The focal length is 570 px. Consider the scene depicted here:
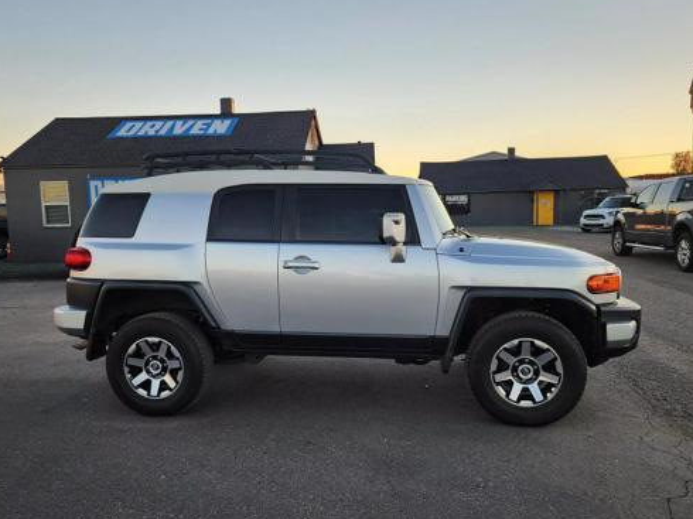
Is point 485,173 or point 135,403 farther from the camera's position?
point 485,173

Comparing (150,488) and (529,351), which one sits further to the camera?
(529,351)

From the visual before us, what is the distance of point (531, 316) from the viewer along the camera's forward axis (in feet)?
13.9

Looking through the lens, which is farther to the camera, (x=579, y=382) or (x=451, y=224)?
(x=451, y=224)

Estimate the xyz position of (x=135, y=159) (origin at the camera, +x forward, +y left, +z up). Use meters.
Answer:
(19.40, 7.11, 3.37)

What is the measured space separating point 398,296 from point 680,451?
220 centimetres

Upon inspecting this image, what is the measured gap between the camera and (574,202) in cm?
4389

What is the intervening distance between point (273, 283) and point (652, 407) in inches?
130

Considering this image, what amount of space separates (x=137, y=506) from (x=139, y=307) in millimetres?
1912

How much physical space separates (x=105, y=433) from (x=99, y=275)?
4.14 feet

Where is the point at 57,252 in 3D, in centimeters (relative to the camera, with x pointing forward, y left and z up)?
(1956, 986, 24)

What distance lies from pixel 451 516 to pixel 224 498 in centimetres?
130

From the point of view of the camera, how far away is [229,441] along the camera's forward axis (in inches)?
162

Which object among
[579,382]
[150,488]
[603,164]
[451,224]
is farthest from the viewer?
[603,164]

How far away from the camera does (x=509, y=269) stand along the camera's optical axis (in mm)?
4285

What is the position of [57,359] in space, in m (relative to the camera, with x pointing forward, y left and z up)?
(6.49, 3.29, -1.14)

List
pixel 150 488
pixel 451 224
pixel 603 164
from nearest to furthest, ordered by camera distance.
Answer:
1. pixel 150 488
2. pixel 451 224
3. pixel 603 164

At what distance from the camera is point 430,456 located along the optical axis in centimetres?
384

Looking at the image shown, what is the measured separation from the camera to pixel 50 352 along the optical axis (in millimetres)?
6823

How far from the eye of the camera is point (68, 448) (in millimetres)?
4014

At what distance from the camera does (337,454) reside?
389 cm

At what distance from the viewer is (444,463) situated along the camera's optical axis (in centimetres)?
373

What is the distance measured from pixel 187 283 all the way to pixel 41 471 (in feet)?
5.40
